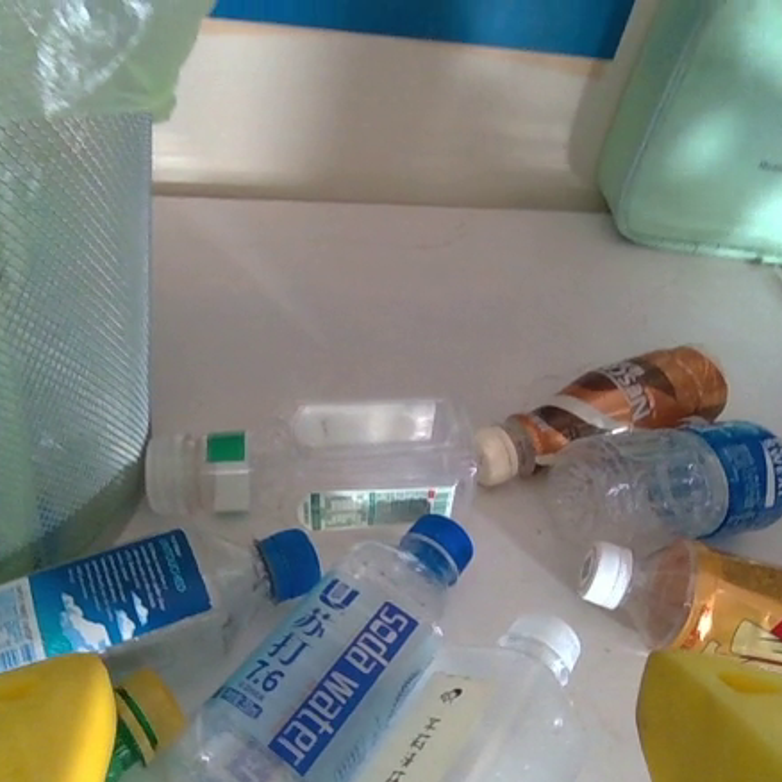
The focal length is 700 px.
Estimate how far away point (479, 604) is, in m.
0.35
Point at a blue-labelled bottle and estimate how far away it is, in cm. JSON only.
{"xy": [274, 748], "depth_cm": 23.6}
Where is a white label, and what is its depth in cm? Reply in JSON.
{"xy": [427, 740], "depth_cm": 24.6}
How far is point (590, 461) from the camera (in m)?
0.36
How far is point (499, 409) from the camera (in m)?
0.46
